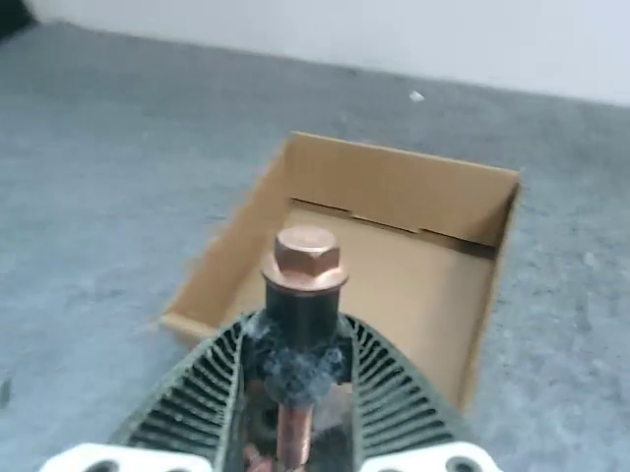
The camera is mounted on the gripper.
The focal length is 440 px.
Can you estimate how far the spot at pixel (38, 380) is from the spot at pixel (486, 245), in millimetres?

I'd say 290mm.

Say the depth of the spot at pixel (230, 107). Report lengths in millimetres.

The camera is 422mm from the spot at pixel (230, 107).

Estimate, in the real 3D scene, the distance from the spot at pixel (456, 64) to the spot at pixel (146, 427). Report lengths in millimetres.

Roughly 393mm in a straight line.

What's the as-the-crow-flies distance from the spot at pixel (230, 107) to the spot at pixel (177, 75), in millimetres?

I get 96mm.

